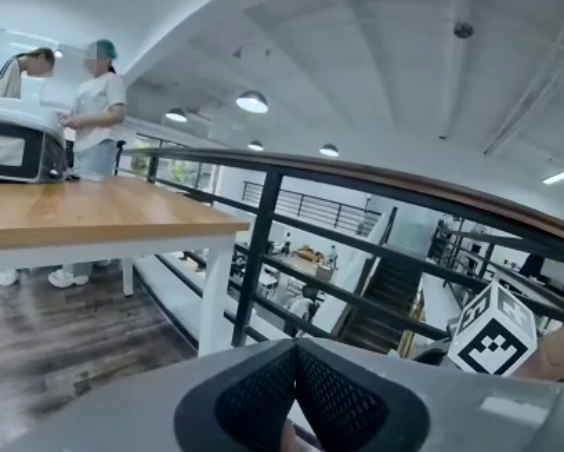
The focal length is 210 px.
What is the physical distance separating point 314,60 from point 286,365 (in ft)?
15.268

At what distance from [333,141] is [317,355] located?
6735mm

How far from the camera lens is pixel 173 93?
5.025m

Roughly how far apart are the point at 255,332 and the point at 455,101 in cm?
516.1

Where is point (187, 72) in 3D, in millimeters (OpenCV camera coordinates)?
(-2269, -3622, 4143)

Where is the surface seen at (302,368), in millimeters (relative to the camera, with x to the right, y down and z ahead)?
(10, 73, 95)

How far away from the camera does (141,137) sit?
16.709ft

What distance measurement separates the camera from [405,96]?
3.647 metres

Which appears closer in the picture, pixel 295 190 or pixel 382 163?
pixel 382 163

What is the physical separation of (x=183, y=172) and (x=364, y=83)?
5.646m

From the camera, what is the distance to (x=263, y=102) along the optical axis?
298.7 cm

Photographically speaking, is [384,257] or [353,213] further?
[353,213]

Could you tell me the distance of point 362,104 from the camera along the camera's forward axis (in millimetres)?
4512

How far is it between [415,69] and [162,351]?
4860mm

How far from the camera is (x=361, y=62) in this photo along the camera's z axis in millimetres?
3111

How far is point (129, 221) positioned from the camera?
13.27 inches

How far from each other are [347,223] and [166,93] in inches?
254.97

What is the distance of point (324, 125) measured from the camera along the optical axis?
6188 mm

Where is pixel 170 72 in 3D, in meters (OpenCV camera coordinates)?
(-2.722, -3.705, 4.145)

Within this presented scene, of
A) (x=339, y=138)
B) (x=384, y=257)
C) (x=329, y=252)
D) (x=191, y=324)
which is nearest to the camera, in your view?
(x=384, y=257)

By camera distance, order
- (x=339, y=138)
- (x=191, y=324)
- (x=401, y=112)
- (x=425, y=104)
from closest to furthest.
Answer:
(x=191, y=324) → (x=425, y=104) → (x=401, y=112) → (x=339, y=138)

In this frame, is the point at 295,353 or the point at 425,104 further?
the point at 425,104

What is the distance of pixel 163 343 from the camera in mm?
918
